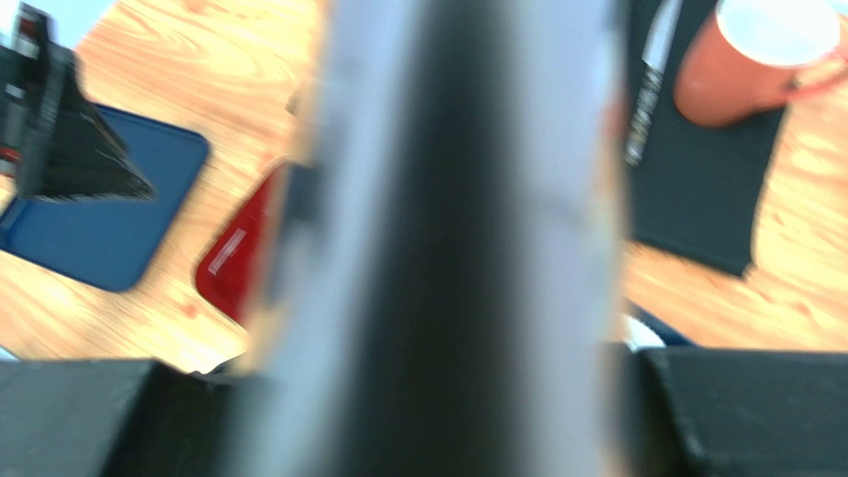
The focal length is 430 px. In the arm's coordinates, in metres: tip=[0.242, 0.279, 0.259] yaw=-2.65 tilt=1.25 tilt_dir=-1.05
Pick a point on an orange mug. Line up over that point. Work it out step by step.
Orange mug: at (760, 40)
Going straight down, the gripper lands at: (443, 354)
Offset right in the image: about 0.264 m
Offset up in the image: about 0.231 m
Image right, in the arm's axes = (cos(yaw), sin(yaw)) = (cos(-2.65), sin(-2.65)) = (-0.882, -0.472)
Image up, in the arm's axes = (-sin(yaw), cos(yaw)) = (0.472, -0.882)
Move = offset right * image right + offset up * image up = 0.264 * (-0.882, -0.472) + 0.231 * (0.472, -0.882) = (-0.124, -0.328) m
Target = tip + move = (0.242, 0.279) + (-0.124, -0.328) = (0.118, -0.049) m
Length of the move = sqrt((-0.124)^2 + (-0.328)^2) = 0.351 m
Already lined up (within 0.02 m)? 0.351 >= 0.02, so no
